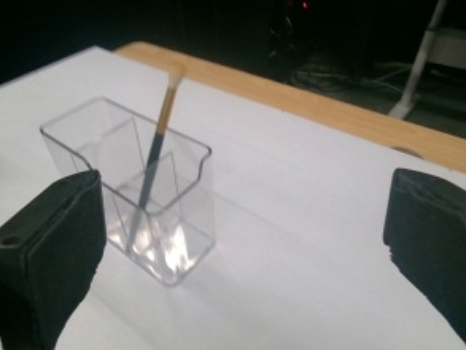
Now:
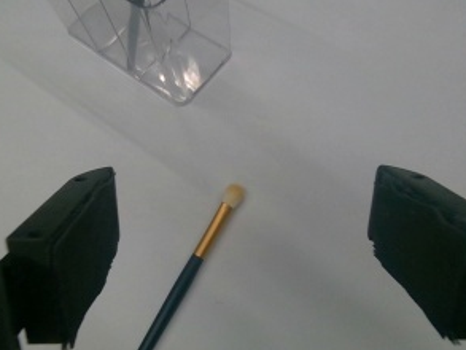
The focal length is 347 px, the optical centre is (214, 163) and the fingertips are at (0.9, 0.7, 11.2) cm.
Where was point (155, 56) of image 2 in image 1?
[151, 241]
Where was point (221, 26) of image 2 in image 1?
[208, 219]
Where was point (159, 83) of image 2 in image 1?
[153, 265]
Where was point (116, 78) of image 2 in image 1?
[115, 259]
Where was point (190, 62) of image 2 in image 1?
[180, 248]
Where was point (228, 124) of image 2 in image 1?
[211, 307]
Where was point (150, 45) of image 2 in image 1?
[149, 235]
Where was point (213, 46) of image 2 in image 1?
[200, 235]
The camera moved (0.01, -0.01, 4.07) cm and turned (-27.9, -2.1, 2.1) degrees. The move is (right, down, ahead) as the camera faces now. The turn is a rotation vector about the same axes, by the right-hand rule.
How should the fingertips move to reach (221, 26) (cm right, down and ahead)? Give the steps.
In image 1: (208, 219)
Lens distortion: small, but the parallax is too slight for a reliable depth
Depth by eye ≈ 21.7 cm
Right of the camera = (x − centre x) × depth ÷ focal length = (221 − 214) × 21.7 ÷ 347 = 0.4 cm
Down from the camera = (y − centre y) × depth ÷ focal length = (26 − 163) × 21.7 ÷ 347 = -8.6 cm
Offset = (right, down, depth) − fingertips = (0.4, -8.6, 21.7) − (0.9, 0.7, 11.2) = (-0.5, -9.3, 10.5) cm
If I closed now, would that point be between the fingertips? no
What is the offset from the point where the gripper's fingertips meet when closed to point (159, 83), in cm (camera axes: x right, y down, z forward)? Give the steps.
In image 1: (153, 265)
Lens distortion: small, but the parallax is too slight for a reliable depth
Depth by eye ≈ 22.7 cm
Right of the camera = (x − centre x) × depth ÷ focal length = (159 − 214) × 22.7 ÷ 347 = -3.6 cm
Down from the camera = (y − centre y) × depth ÷ focal length = (83 − 163) × 22.7 ÷ 347 = -5.2 cm
Offset = (right, down, depth) − fingertips = (-3.6, -5.2, 22.7) − (0.9, 0.7, 11.2) = (-4.5, -5.9, 11.5) cm
If I closed now, would that point be between the fingertips? no
